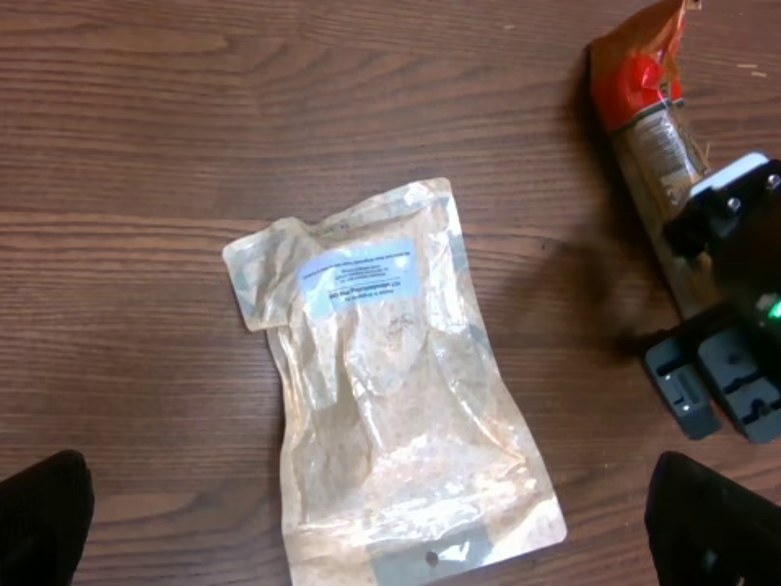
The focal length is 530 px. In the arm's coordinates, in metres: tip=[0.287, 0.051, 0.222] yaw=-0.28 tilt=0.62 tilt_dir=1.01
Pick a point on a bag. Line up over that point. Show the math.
Bag: pixel (420, 498)
Spot straight below the gripper: (285, 403)
Error right in the image ≈ 0.076 m
Error up in the image ≈ -0.052 m
Image right, in the arm's axes = (cos(yaw), sin(yaw)) = (cos(-0.28), sin(-0.28)) = (0.961, -0.276)
Image up, in the arm's axes = (-sin(yaw), cos(yaw)) = (0.276, 0.961)
Move = error right × image right + error up × image up = 0.076 × (0.961, -0.276) + (-0.052) × (0.276, 0.961) = (0.059, -0.071) m
Goal = tip + move = (0.287, 0.051) + (0.059, -0.071) = (0.346, -0.020) m
Length of the move = √(0.059² + (-0.071)²) = 0.092 m
Already lined up (within 0.02 m)? 0.092 ≥ 0.02, so no
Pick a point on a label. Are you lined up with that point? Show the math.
Label: pixel (366, 274)
Spot straight below the gripper: (285, 403)
Error right in the image ≈ 0.044 m
Error up in the image ≈ 0.075 m
Image right, in the arm's axes = (cos(yaw), sin(yaw)) = (cos(-0.28), sin(-0.28)) = (0.961, -0.276)
Image up, in the arm's axes = (-sin(yaw), cos(yaw)) = (0.276, 0.961)
Move = error right × image right + error up × image up = 0.044 × (0.961, -0.276) + 0.075 × (0.276, 0.961) = (0.063, 0.060) m
Goal = tip + move = (0.287, 0.051) + (0.063, 0.060) = (0.350, 0.111) m
Length of the move = √(0.063² + 0.060²) = 0.087 m
Lined up (within 0.02 m)? 0.087 ≥ 0.02, so no
